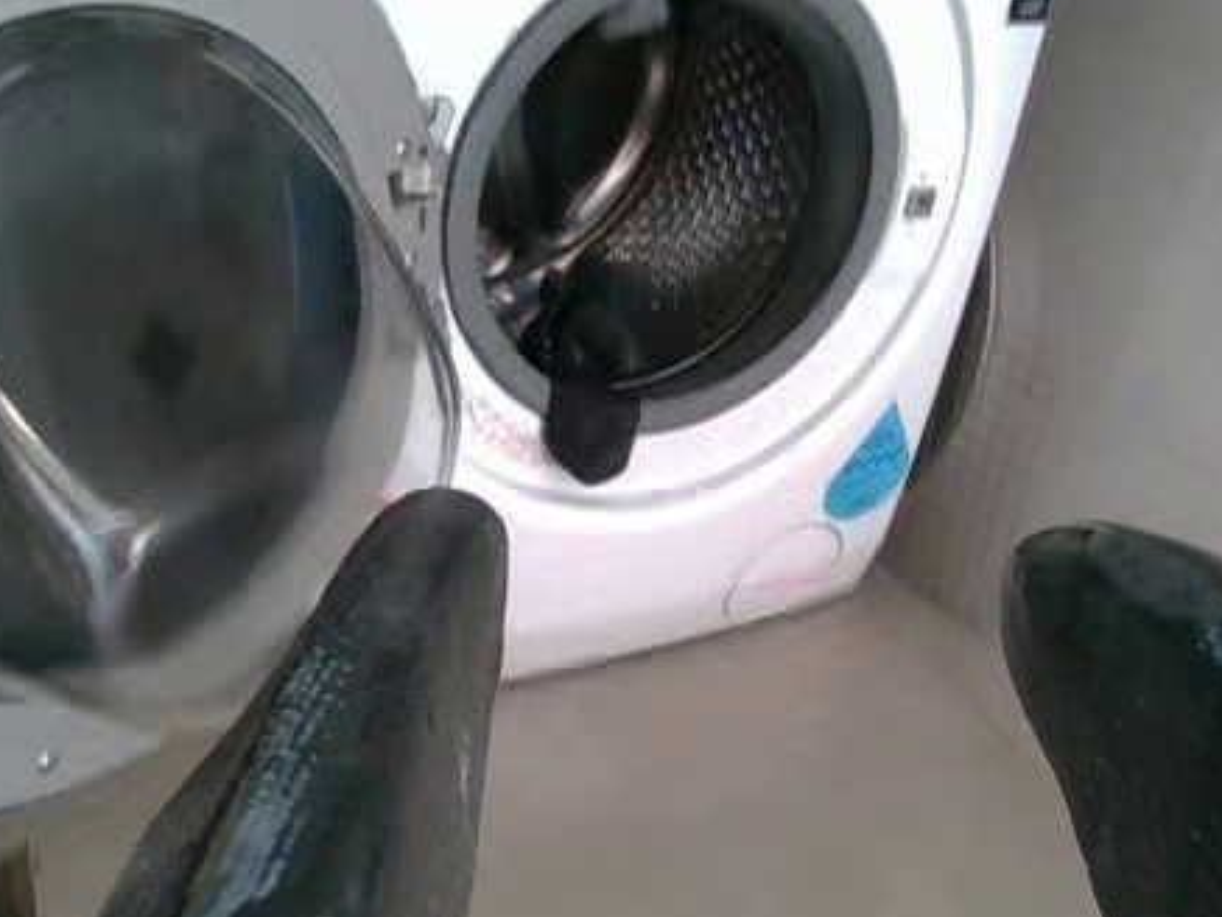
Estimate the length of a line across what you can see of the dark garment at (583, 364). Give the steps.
True size ≈ 17.1 cm
Opposite edges: (579, 479), (588, 261)
Size in the image = √((588 − 579)² + (479 − 261)²) = 218 px
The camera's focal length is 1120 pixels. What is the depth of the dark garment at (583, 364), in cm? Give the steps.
Depth = focal length × true size ÷ size in the image = 1120 × 17.1 ÷ 218 = 87.9 cm
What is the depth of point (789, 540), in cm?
99.6
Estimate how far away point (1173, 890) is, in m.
0.07
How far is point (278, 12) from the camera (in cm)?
51.2
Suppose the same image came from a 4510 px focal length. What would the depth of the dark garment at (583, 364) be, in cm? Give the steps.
Depth = focal length × true size ÷ size in the image = 4510 × 17.1 ÷ 218 = 353.8 cm
